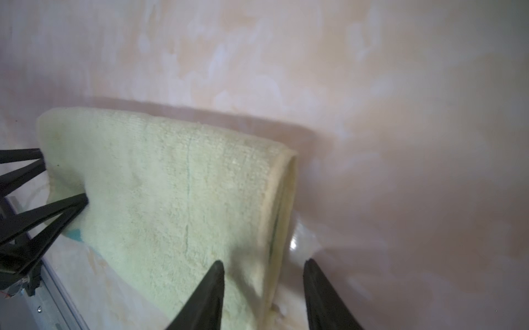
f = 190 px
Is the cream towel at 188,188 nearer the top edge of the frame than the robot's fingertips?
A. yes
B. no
A

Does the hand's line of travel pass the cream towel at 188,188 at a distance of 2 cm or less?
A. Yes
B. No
B

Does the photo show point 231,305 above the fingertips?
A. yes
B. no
B

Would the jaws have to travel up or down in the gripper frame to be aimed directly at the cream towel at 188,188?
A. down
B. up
B

